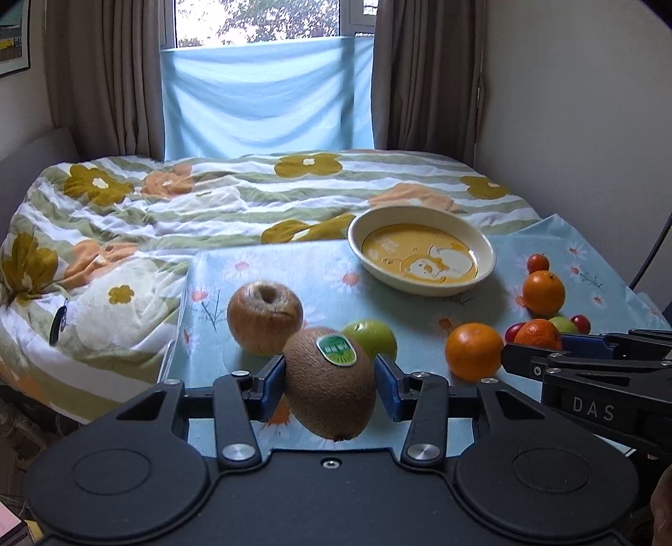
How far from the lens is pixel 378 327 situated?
265 millimetres

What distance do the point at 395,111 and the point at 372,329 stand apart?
1.524 m

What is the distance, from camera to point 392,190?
3.334 ft

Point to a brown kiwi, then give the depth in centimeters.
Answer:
[332,384], 12.1 centimeters

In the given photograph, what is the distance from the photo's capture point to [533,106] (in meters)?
0.930

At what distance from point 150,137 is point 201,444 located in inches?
65.17

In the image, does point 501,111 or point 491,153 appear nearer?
point 501,111

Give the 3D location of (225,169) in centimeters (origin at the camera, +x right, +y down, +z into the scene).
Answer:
(-41.5, -48.0, 111.6)

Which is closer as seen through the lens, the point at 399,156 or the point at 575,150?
the point at 575,150

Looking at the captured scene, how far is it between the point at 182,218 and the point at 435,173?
97.7 cm

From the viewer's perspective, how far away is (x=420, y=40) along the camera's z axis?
1.096 meters

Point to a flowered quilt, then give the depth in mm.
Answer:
(168,202), 992 mm

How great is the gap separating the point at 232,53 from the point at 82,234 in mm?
1130

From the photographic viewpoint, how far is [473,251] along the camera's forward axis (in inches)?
16.34

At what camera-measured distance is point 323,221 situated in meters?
0.842

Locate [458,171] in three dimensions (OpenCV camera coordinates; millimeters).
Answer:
(558, -523, 1218)

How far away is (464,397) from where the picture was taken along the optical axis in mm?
93

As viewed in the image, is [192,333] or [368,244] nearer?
[192,333]

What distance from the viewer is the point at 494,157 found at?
1293 millimetres
